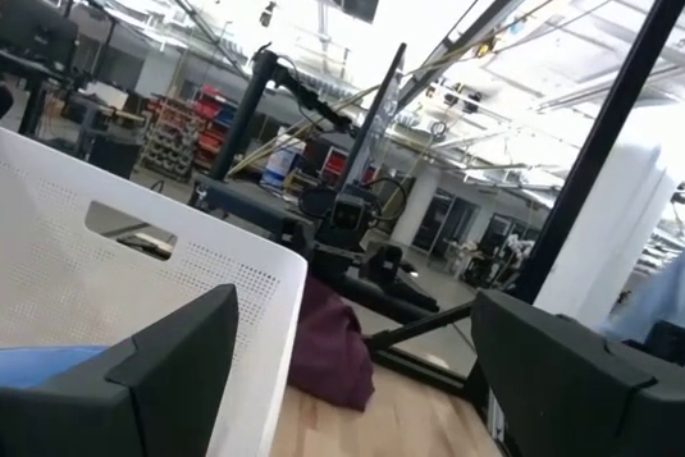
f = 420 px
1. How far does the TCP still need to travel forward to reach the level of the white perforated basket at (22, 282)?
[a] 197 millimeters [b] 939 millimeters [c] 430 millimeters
[a] 197 millimeters
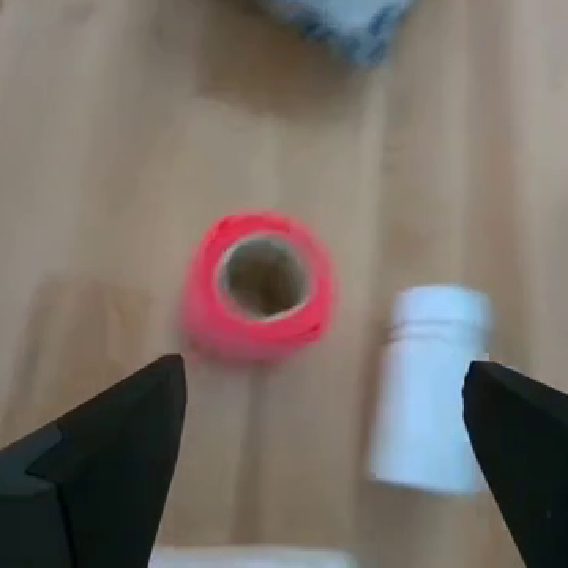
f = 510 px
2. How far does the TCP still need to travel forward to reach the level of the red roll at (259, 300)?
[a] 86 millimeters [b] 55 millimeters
[a] 86 millimeters
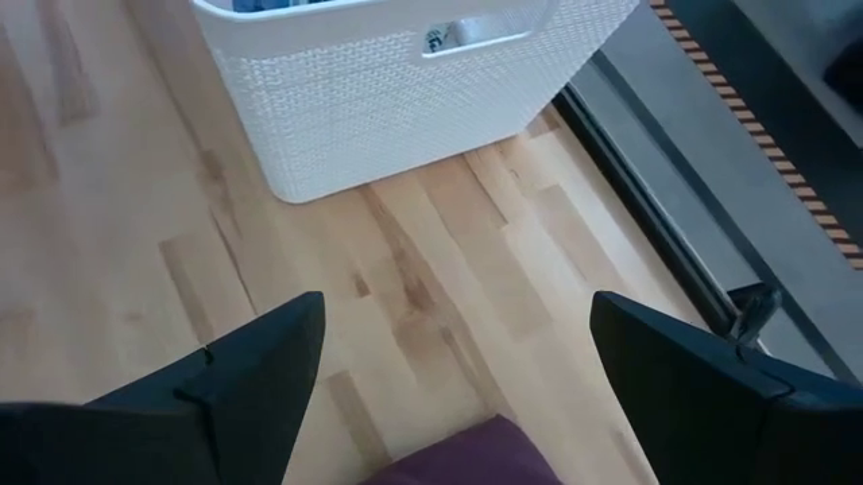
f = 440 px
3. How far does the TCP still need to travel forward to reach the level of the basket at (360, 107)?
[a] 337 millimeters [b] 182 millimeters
[b] 182 millimeters
